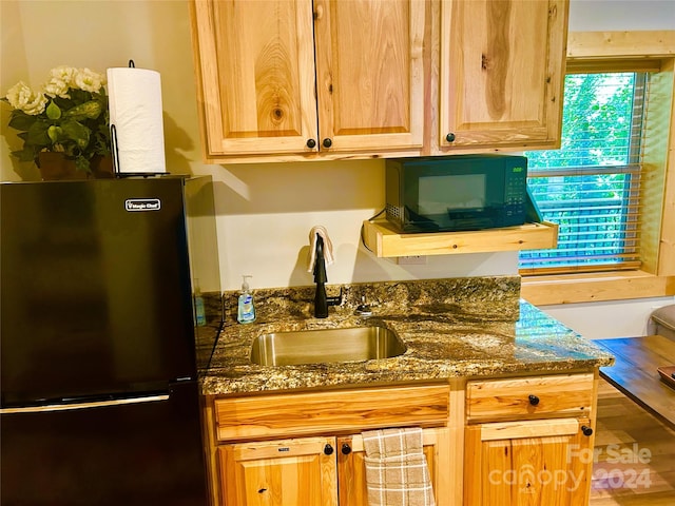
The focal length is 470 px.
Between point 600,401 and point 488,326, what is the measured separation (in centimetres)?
173

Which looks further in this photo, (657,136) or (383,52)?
(657,136)

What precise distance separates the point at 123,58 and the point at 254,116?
70 centimetres

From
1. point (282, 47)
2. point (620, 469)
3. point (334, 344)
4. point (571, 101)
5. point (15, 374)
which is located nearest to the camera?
point (15, 374)

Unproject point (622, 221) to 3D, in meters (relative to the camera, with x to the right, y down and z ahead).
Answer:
(2.01, -0.22, 3.30)

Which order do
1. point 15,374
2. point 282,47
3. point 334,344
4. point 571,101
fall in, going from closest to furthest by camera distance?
1. point 15,374
2. point 282,47
3. point 334,344
4. point 571,101

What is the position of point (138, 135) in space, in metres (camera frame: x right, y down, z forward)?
(-0.61, -0.36, 1.44)

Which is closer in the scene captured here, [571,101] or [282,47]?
[282,47]

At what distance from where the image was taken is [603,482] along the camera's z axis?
7.46 feet

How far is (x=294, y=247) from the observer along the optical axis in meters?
2.09

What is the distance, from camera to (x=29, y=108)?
1.55m

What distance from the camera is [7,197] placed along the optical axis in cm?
126

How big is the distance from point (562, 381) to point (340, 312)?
2.99 feet

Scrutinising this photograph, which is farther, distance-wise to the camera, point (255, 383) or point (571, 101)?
point (571, 101)

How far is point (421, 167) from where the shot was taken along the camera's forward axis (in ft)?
5.56

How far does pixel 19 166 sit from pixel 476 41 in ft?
5.87

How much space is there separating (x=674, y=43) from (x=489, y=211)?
221cm

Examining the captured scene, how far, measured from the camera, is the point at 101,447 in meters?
1.41

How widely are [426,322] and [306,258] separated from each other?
59cm

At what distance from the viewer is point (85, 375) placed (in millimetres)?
1379

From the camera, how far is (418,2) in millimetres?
1604

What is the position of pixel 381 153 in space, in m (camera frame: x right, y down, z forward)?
(0.16, -0.36, 1.71)

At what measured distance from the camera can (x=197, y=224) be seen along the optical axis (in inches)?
60.9
